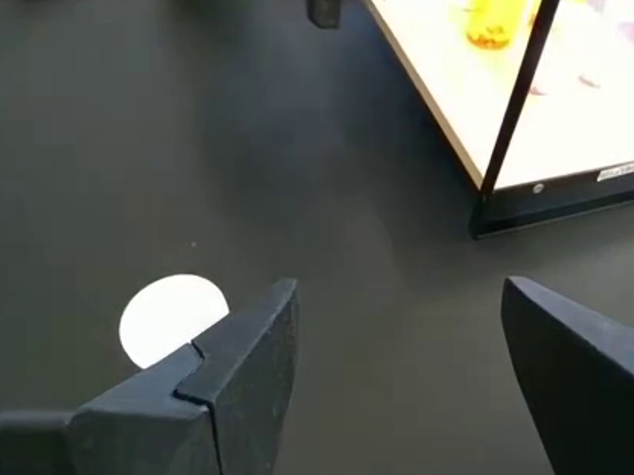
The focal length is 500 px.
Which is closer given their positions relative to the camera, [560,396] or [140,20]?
[560,396]

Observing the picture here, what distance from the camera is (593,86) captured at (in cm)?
34.6

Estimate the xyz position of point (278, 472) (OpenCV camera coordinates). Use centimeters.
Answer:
(-1.8, 11.2, 24.0)

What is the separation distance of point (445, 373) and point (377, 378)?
0.123 feet

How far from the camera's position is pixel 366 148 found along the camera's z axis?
37.9 centimetres

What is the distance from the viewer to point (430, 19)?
1.341ft

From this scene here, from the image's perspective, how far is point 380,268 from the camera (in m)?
0.310

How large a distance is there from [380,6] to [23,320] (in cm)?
35.4

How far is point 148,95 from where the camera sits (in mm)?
426

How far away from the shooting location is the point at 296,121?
40.0 centimetres

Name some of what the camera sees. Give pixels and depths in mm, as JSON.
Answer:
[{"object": "white cap", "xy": [171, 317], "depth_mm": 295}]

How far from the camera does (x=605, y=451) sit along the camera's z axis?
0.068 metres

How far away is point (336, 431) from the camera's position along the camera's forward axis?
0.250 m

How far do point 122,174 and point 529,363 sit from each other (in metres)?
0.337

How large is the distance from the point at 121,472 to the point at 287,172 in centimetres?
33.0

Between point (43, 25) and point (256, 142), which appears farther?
point (43, 25)

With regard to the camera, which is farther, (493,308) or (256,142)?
(256,142)

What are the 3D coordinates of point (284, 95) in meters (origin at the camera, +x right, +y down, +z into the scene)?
(-0.027, -0.122, 0.422)
